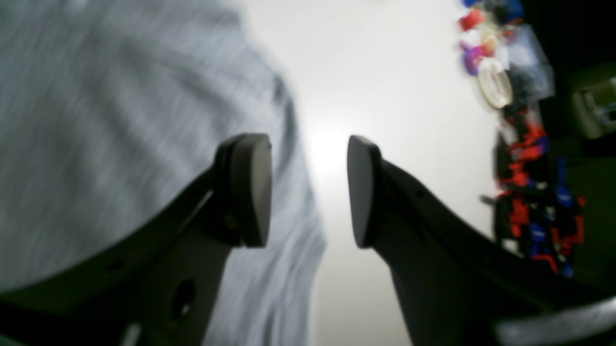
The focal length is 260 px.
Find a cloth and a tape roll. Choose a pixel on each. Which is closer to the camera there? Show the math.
Cloth: pixel (121, 95), depth ≈ 17.8 cm
Tape roll: pixel (496, 87), depth ≈ 60.5 cm
Depths: 17.8 < 60.5
Closer to the camera: cloth
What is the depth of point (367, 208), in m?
0.090
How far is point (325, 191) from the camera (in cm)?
26.7
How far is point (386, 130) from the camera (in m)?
0.351
